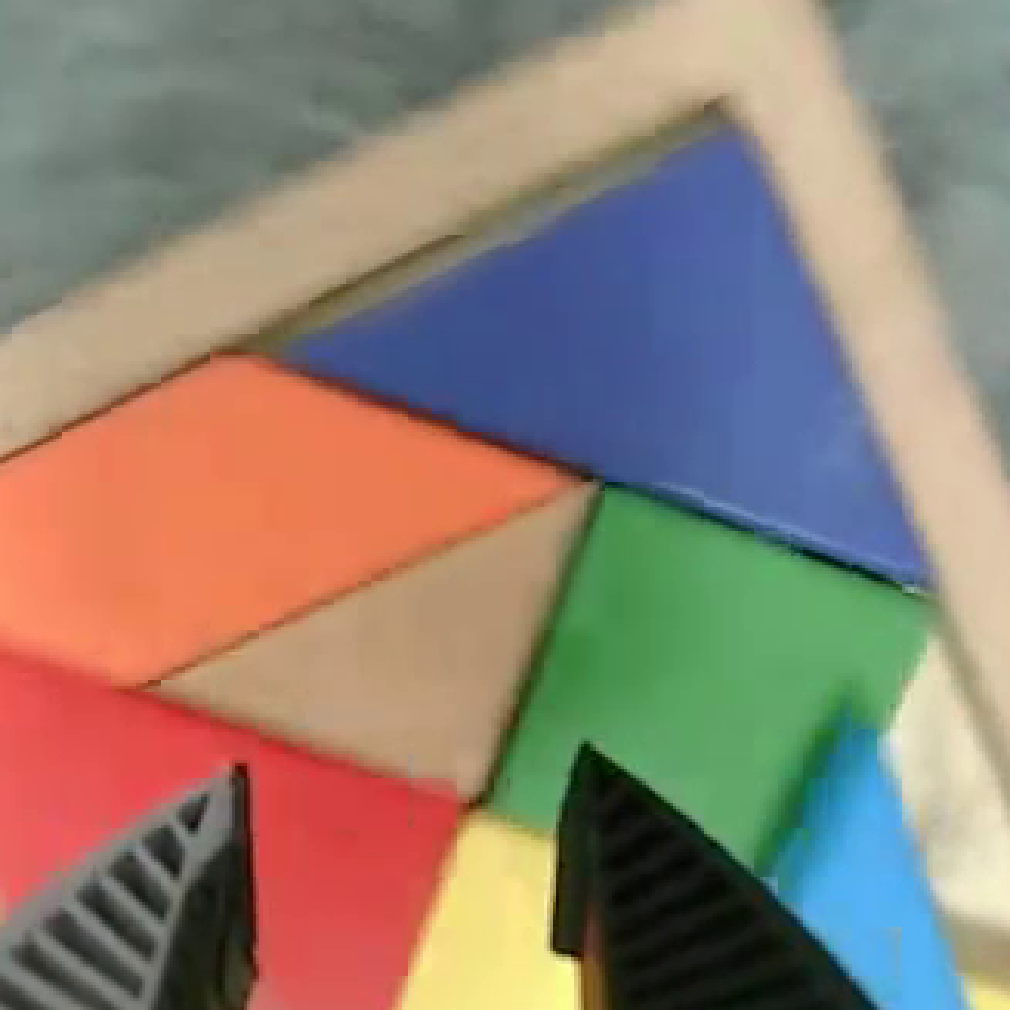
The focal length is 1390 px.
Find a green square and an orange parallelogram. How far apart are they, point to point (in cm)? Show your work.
Green square: pixel (702, 665), depth ≈ 14.0 cm
Orange parallelogram: pixel (196, 508), depth ≈ 13.6 cm
Offset across the image ≈ 5.3 cm
Depth offset = 14.0 − 13.6 = 0.4 cm
Total distance = √(offset across the image² + depth offset²) = √(5.3² + 0.4²) = 5.3 cm
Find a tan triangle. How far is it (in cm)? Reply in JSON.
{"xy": [381, 671], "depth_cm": 14.0}
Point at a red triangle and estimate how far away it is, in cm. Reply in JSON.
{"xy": [54, 770], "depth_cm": 14.1}
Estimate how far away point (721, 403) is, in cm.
13.6
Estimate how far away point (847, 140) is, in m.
0.130
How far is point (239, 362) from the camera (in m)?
0.134
